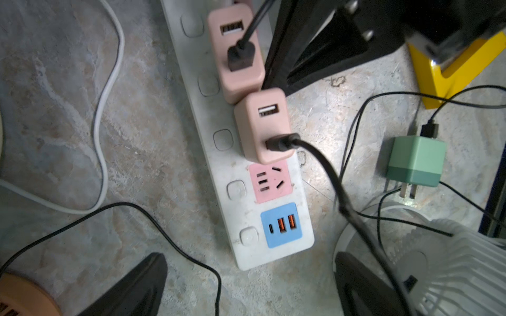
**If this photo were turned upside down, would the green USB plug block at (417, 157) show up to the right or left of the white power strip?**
left

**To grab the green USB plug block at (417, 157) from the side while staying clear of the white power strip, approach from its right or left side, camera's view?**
right

